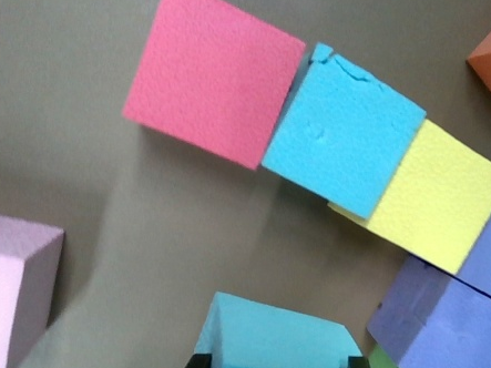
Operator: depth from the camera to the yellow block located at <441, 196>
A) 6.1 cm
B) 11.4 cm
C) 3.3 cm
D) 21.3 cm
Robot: D
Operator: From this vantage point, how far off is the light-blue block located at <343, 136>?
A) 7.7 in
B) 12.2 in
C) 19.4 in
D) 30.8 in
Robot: A
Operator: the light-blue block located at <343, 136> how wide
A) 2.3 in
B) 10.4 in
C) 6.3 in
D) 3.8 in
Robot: A
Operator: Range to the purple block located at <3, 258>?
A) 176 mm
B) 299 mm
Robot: A
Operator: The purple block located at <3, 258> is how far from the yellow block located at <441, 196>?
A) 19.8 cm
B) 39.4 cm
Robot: A
